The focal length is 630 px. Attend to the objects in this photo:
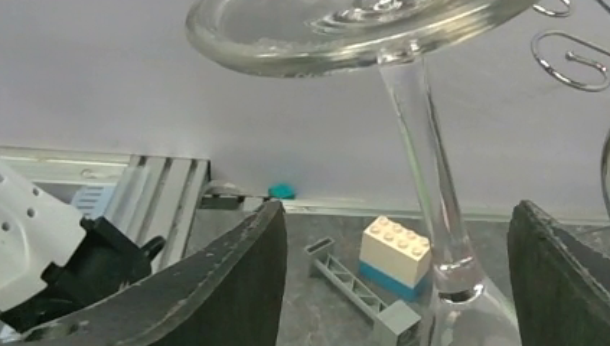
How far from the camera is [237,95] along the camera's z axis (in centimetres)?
72.8

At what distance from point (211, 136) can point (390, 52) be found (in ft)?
2.250

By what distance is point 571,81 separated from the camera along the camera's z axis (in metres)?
0.683

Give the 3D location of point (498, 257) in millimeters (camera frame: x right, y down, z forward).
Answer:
(214, 93, 670)

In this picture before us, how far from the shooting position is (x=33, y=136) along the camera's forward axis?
0.774m

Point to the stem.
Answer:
(430, 154)

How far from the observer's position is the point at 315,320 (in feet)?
1.950

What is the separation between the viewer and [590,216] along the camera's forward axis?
0.736 metres

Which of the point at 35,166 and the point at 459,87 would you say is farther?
the point at 35,166

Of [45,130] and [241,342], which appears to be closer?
[241,342]

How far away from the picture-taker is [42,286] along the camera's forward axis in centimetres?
42.0

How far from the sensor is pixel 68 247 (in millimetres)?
439

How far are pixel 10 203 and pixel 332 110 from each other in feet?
1.275

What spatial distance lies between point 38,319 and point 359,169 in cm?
43.8

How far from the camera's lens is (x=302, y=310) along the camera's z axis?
60.5 cm

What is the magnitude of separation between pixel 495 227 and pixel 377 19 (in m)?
0.656

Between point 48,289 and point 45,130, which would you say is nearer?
point 48,289

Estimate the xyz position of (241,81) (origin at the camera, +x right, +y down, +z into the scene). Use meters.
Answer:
(-0.068, -0.104, 0.715)
